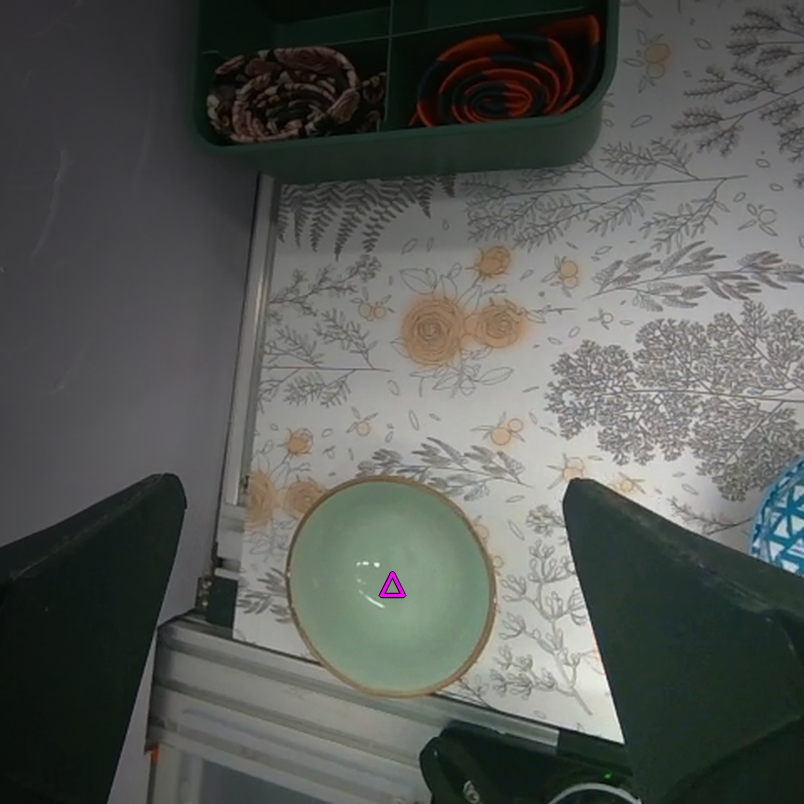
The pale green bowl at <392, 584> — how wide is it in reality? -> 4.7 inches
